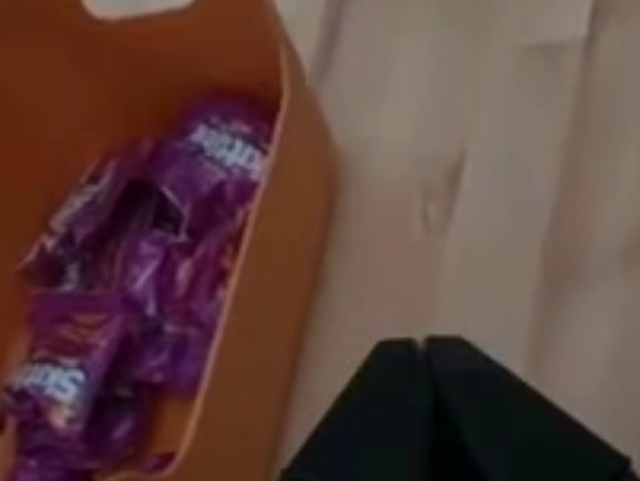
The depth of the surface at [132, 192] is 0.48 metres.
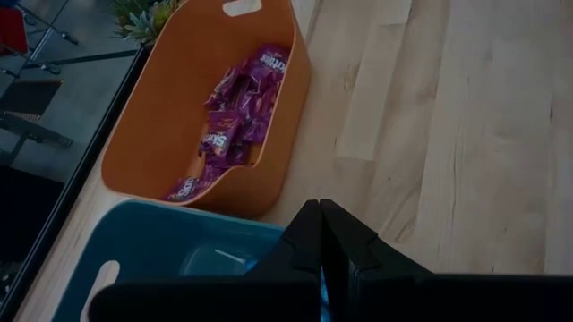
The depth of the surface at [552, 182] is 0.23 metres.
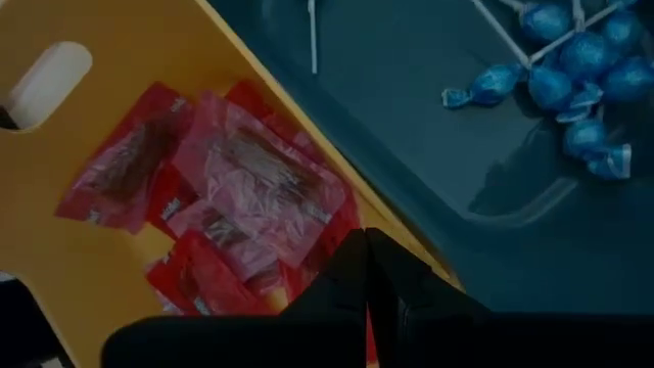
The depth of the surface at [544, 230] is 0.19 metres.
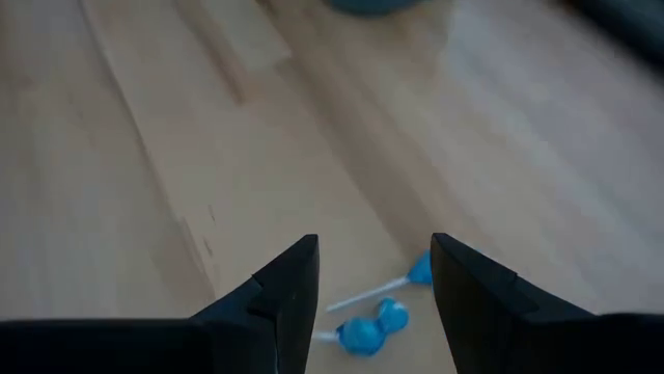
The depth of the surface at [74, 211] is 0.21 metres.
